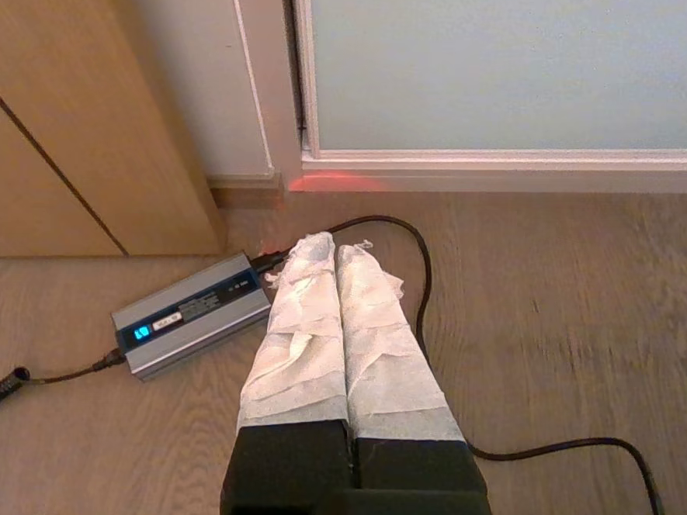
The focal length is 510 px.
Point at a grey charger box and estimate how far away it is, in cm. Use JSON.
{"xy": [213, 302], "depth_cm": 75.6}
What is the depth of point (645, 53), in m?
0.60
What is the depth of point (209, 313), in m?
0.75
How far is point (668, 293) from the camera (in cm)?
74.6
